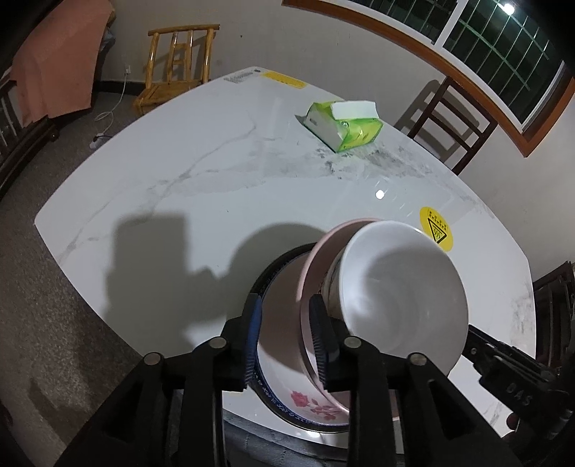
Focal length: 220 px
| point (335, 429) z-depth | 139 millimeters |
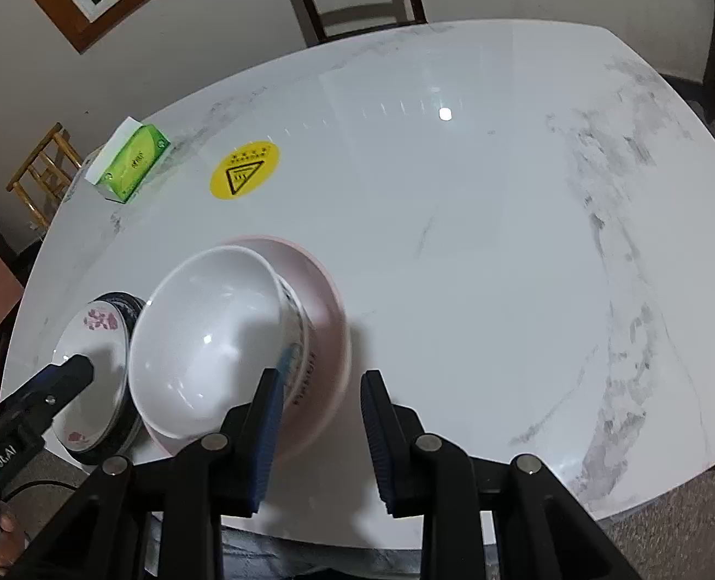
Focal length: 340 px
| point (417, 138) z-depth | 327 millimeters |
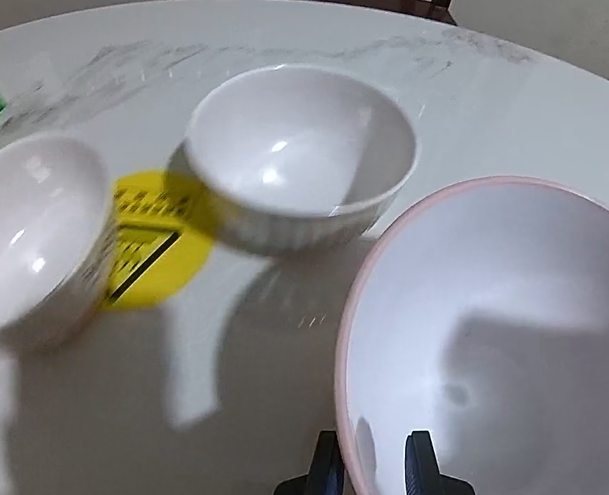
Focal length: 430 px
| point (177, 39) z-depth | 366 millimeters |
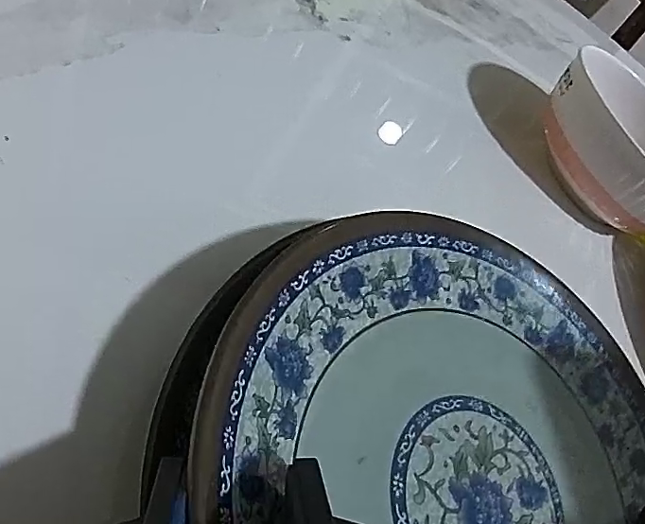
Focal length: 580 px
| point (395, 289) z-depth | 173 millimeters |
